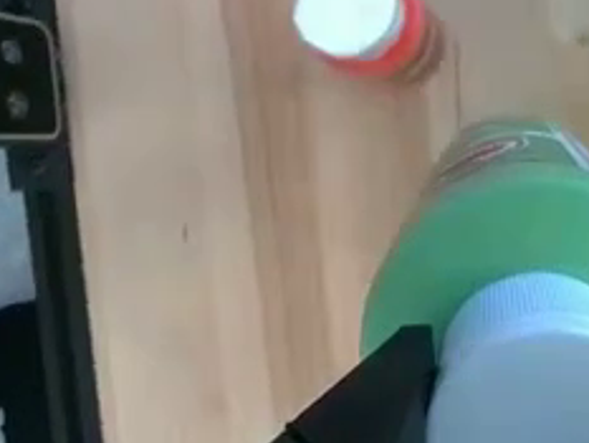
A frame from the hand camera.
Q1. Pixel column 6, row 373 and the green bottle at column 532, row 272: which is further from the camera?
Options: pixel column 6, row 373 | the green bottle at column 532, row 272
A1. pixel column 6, row 373

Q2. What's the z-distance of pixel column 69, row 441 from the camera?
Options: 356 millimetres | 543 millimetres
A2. 356 millimetres

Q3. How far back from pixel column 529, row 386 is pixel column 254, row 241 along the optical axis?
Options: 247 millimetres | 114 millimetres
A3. 247 millimetres

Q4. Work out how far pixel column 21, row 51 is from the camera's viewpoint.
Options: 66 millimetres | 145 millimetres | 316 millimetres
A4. 316 millimetres

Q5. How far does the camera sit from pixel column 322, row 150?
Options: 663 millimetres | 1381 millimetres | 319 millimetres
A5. 319 millimetres

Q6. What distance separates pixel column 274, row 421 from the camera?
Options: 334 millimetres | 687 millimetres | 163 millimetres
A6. 334 millimetres

